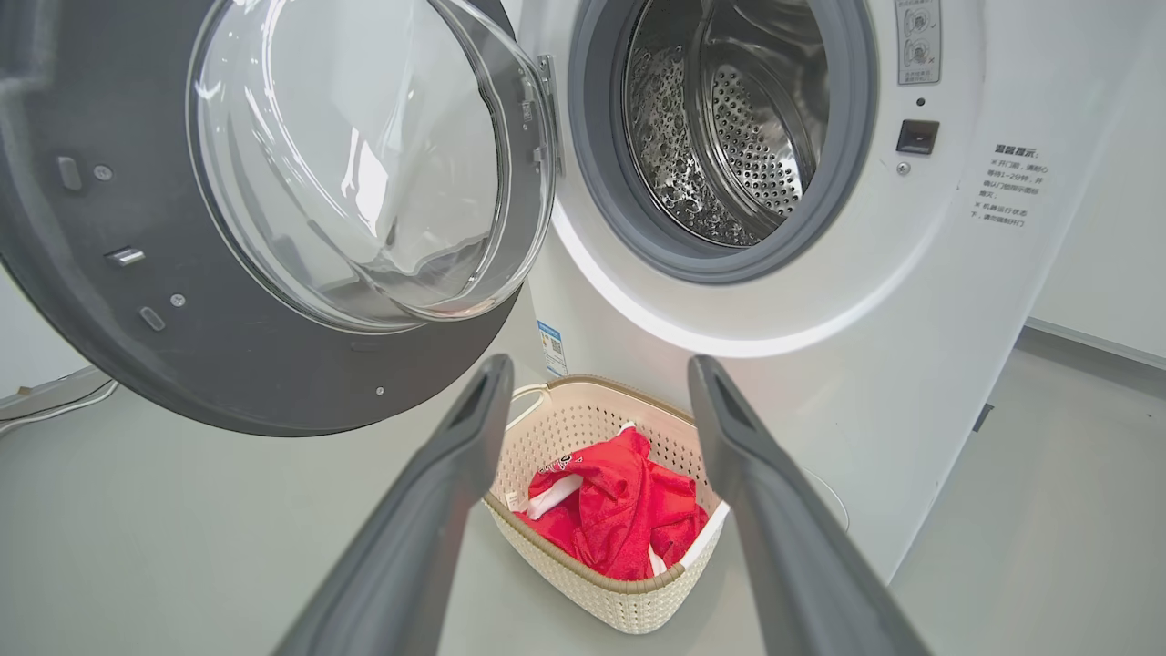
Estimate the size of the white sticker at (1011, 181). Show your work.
True size: about 4.4 cm
Edge pixels: (1001, 224), (1021, 146)
Size in the image = sqrt((1021 - 1001)^2 + (224 - 146)^2) = 81 px
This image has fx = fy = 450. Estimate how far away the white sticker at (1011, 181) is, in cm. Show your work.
Depth = focal length * true size / size in the image = 450 * 4.4 / 81 = 24.4 cm
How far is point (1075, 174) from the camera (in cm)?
22.7
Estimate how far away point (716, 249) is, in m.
0.444
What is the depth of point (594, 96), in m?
0.450
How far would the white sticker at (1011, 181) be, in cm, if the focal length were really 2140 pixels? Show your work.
Depth = focal length * true size / size in the image = 2140 * 4.4 / 81 = 116.2 cm
